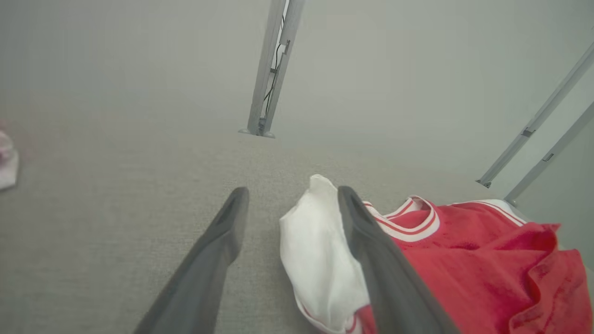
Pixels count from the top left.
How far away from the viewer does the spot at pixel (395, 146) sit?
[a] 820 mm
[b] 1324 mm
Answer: a
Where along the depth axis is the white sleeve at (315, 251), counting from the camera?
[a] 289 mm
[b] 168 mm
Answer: b
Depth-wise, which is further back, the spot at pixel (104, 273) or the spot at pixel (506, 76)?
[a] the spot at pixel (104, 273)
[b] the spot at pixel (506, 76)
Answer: b
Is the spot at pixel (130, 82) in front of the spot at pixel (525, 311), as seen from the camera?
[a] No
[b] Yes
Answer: a
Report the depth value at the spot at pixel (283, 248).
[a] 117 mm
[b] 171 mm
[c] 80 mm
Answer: b
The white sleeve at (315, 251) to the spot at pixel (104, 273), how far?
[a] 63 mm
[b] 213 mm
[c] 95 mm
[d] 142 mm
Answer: d
